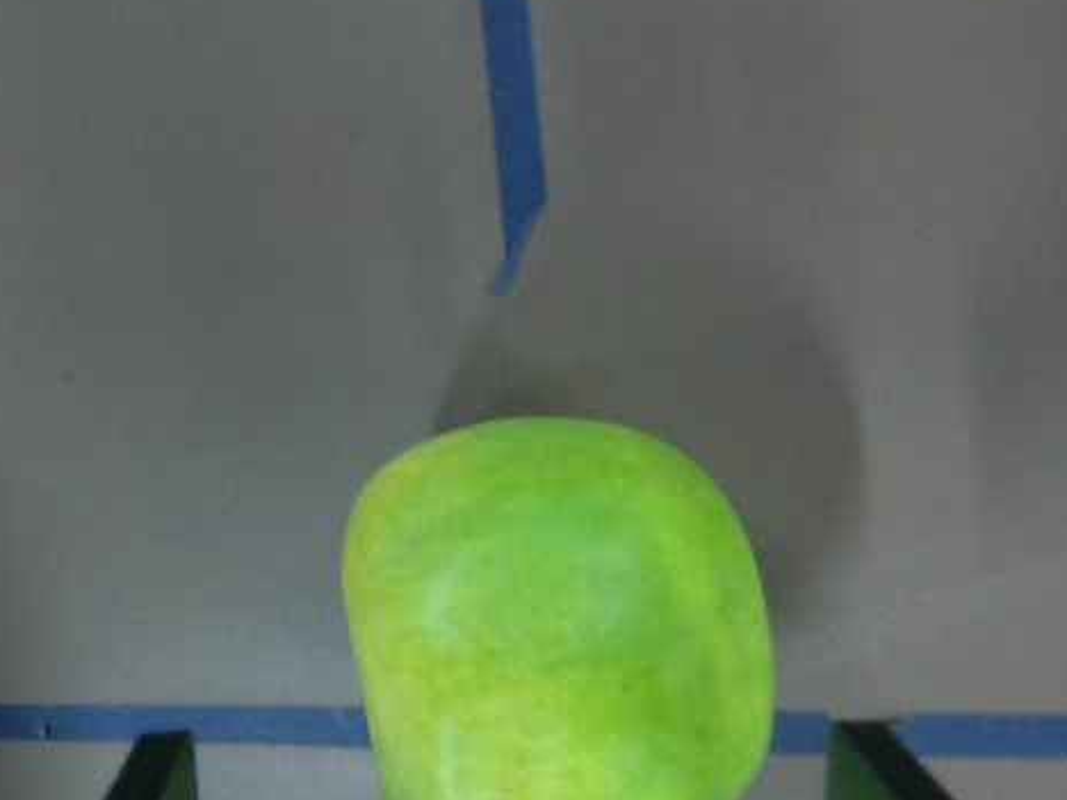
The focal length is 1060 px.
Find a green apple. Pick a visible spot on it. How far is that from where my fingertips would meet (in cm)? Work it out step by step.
Where the fingertips would meet: pixel (504, 751), depth ≈ 16.0 cm
Green apple: pixel (555, 609), depth ≈ 19.2 cm
Forward = object depth - fingertip depth = 19.2 - 16.0 = 3.2 cm
Right of the fingertips ≈ 1.2 cm
Down from the fingertips ≈ -1.4 cm
Total distance = √(forward² + right² + down²) = √(3.2² + 1.2² + (-1.4)²) = 3.7 cm
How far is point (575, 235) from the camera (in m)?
0.221
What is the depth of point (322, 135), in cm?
23.1
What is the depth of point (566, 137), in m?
0.218
